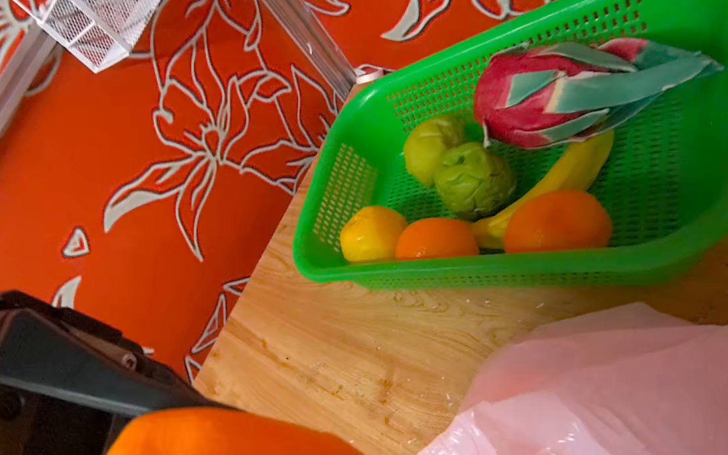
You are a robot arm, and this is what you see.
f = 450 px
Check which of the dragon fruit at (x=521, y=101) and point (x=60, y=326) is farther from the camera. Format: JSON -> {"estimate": "dragon fruit at (x=521, y=101)"}
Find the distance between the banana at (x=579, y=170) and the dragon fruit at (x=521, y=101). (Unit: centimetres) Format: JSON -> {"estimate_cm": 7.9}
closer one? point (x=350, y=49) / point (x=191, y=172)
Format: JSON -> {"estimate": "point (x=191, y=172)"}
